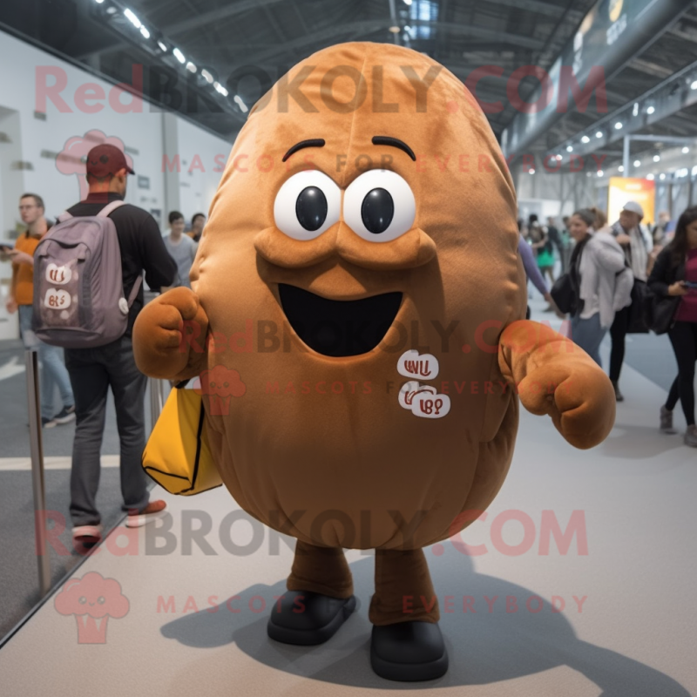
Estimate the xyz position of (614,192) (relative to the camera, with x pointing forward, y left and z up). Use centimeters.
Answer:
(1066, -376, 220)

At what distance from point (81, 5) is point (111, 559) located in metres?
4.00

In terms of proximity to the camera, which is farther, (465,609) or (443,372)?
(465,609)

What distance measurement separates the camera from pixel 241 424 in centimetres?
169

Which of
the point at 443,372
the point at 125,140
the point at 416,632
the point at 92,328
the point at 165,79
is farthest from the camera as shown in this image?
the point at 125,140

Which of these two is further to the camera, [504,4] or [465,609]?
[504,4]

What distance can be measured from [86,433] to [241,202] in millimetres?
1493

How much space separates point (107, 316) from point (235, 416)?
44.7 inches

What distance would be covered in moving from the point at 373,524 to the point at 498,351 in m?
0.49

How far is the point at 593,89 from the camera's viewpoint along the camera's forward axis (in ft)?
29.4

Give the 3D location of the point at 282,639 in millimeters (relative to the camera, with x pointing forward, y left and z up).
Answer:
(2146, 187, -828)

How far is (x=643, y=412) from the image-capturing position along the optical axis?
5082 mm

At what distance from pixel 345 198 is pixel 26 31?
5.67 m

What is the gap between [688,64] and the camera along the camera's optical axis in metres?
8.28

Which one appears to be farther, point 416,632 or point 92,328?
point 92,328

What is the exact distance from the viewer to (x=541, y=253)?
12555 mm

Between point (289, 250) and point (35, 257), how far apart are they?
1.54m

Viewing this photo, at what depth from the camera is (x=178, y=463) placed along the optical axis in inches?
73.7

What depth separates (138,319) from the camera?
168 cm

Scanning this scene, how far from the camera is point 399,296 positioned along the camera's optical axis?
1570 mm

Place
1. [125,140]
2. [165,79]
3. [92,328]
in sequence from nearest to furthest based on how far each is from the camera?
[92,328] → [165,79] → [125,140]

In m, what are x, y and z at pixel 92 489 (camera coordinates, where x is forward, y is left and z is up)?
(2.84, 0.96, -0.53)

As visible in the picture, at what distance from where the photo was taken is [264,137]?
1.73 m
